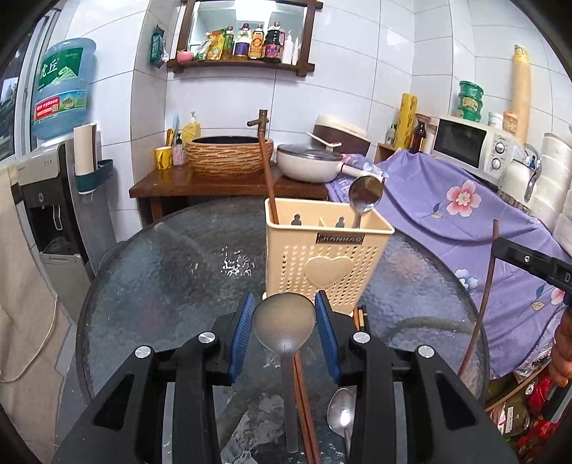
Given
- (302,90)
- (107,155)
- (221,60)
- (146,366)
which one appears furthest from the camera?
(302,90)

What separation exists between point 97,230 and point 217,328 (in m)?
0.940

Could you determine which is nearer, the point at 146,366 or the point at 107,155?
the point at 146,366

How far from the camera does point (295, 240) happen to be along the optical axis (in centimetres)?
21.5

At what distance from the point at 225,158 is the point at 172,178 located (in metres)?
0.260

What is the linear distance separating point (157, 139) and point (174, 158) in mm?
153

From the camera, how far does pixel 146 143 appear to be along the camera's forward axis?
2.564 feet

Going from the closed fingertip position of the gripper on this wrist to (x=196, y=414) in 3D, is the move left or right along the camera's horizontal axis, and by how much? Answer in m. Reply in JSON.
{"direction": "left", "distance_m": 0.024}

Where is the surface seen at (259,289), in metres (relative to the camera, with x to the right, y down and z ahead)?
(-0.042, 0.079, 0.346)

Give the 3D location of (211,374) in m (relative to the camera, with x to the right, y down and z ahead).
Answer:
(-0.026, 0.048, 0.065)

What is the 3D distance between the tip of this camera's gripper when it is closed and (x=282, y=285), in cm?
12.2

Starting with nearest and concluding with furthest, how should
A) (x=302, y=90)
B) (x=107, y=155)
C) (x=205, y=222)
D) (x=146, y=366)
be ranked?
(x=146, y=366) < (x=205, y=222) < (x=107, y=155) < (x=302, y=90)

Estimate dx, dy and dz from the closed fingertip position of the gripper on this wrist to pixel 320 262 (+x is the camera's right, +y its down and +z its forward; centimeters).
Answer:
(3.8, -1.1, 10.3)

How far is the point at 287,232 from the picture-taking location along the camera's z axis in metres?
0.210

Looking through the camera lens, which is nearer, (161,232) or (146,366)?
(146,366)

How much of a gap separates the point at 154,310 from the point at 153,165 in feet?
2.961

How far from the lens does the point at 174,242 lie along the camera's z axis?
427 mm

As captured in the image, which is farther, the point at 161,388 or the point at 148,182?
the point at 148,182

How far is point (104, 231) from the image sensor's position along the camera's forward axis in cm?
72.2

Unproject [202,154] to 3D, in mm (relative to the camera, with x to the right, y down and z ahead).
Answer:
(-309, -320, 728)

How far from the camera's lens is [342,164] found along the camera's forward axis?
0.822 metres

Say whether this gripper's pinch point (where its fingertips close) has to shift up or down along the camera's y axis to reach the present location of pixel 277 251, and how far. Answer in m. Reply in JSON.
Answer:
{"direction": "up", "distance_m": 0.024}

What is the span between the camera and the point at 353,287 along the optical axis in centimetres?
26.8

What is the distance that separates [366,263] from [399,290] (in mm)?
192

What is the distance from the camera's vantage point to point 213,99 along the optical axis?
94.0 cm

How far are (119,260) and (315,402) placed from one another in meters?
0.420

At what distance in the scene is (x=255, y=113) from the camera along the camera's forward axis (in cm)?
102.9
